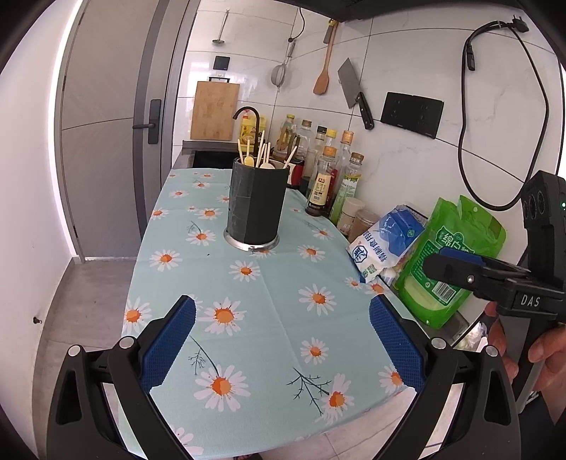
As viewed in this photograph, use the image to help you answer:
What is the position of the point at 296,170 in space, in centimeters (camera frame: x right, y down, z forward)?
(4.3, -23.5, 75.2)

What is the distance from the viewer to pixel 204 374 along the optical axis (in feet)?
0.667

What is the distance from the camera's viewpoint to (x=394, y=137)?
44.2 centimetres

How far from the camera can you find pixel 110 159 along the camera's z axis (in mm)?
998

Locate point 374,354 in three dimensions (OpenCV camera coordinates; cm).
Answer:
(13.1, 17.1, 26.7)

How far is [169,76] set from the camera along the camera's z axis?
2.864ft

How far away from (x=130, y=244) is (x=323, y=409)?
5.563ft

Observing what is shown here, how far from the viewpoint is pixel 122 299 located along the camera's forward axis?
1.121m

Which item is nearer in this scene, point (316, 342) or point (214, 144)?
point (316, 342)

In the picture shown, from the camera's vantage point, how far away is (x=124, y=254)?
1.381 metres

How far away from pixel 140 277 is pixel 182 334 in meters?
0.279

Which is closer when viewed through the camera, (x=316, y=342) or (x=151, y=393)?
(x=151, y=393)

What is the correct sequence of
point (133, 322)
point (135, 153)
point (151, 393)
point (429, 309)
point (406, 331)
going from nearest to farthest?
point (406, 331), point (151, 393), point (133, 322), point (429, 309), point (135, 153)

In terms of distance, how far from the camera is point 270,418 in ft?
0.569

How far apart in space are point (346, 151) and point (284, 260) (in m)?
0.358

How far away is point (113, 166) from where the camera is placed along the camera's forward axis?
1.030 meters

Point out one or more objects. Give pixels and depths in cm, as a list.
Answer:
- worktop (269, 293): 34.0 cm
- green bag (423, 287): 33.7 cm
- blue-and-white bag (384, 244): 42.6 cm
- black utensil holder (255, 209): 39.0 cm

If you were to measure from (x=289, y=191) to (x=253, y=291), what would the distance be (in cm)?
49.8
